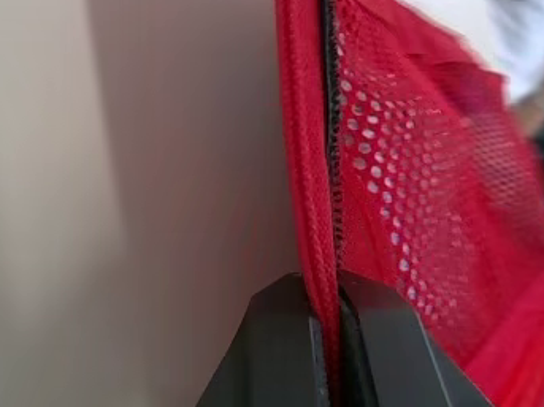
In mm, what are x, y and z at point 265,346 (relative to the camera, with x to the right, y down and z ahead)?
(-1, 16, 68)

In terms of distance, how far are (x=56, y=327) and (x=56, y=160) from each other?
0.087ft

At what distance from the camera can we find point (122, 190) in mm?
109

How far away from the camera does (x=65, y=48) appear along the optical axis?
0.353 feet

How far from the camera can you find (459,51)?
0.262m

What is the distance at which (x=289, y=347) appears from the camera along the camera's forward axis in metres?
0.068

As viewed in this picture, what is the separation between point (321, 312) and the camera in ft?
0.245

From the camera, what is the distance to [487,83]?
0.898 ft

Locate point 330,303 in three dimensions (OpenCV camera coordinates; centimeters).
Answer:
(0.7, 1.2, 7.5)

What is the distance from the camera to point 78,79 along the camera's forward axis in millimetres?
108

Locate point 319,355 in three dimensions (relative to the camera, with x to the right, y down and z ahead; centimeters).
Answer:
(0.5, 1.7, 6.8)

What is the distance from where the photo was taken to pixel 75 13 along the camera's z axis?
4.40 inches

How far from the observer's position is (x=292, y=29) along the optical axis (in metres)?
0.082
